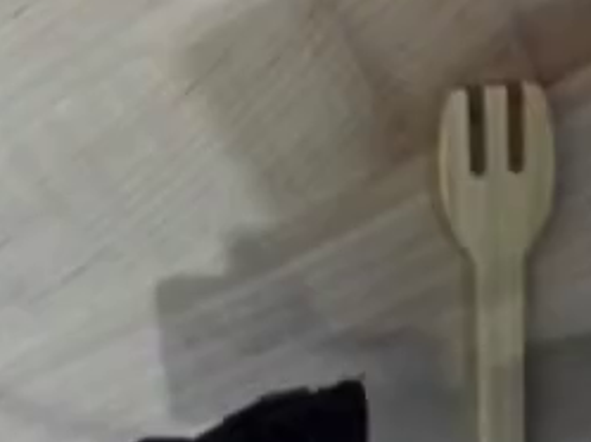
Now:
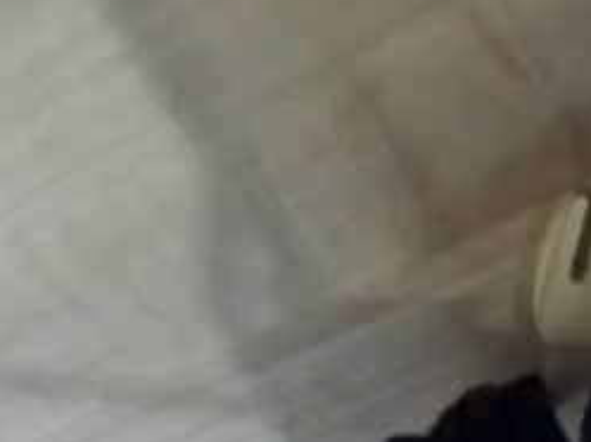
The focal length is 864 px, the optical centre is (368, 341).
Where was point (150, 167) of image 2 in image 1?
[130, 66]
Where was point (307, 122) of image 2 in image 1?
[273, 23]
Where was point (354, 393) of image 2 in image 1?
[327, 309]
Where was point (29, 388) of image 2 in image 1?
[17, 294]
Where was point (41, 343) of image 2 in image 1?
[29, 245]
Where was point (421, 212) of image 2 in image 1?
[383, 117]
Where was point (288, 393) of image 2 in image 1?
[263, 307]
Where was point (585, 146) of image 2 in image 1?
[536, 51]
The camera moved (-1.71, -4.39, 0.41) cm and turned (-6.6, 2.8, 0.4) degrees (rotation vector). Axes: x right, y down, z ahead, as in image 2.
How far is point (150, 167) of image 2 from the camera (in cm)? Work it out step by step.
Same point in image 1: (130, 66)
Lens distortion: small
With the camera's turn undone = (130, 66) rotated by (6.6, -2.8, -0.4) degrees = (69, -52)
Disparity in y = -52 - 167 = -219 px
Pixels from centre = -52 - 341 = -393 px
Depth = (focal length × move down - pixels from centre × move ahead) / disparity = (864 × (-4.39) - (-393) × 0.41) / (-219) = (-3792.96 - (-161.13)) / (-219) = -3631.83 / (-219) = 16.6 cm
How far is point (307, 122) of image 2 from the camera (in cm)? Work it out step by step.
Same point in image 1: (273, 23)
Lens distortion: small
With the camera's turn undone = (273, 23) rotated by (6.6, -2.8, -0.4) degrees = (221, -97)
Disparity in y = -97 - 122 = -219 px
Pixels from centre = -97 - 341 = -438 px
Depth = (focal length × move down - pixels from centre × move ahead) / disparity = (864 × (-4.39) - (-438) × 0.41) / (-219) = (-3792.96 - (-179.58)) / (-219) = -3613.38 / (-219) = 16.5 cm
